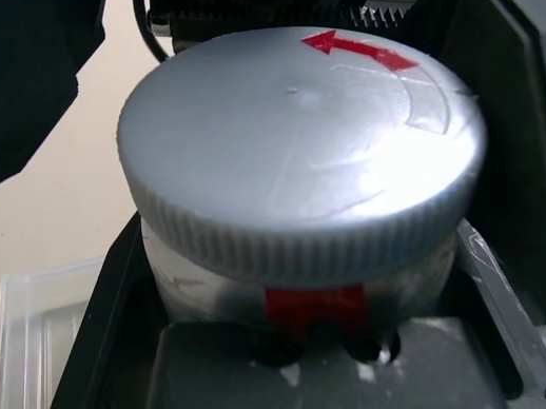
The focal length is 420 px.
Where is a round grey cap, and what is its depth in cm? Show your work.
Position in the image: (294, 156)
Opposite edges: (120, 158), (482, 158)
Apparent size = 482 - 120 = 362 px
Physical size ~ 5.5 cm
Distance from the camera = focal length * physical size / apparent size = 420 * 5.5 / 362 = 6.4 cm
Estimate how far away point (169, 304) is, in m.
0.075
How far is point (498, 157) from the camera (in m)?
0.068
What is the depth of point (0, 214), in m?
0.271
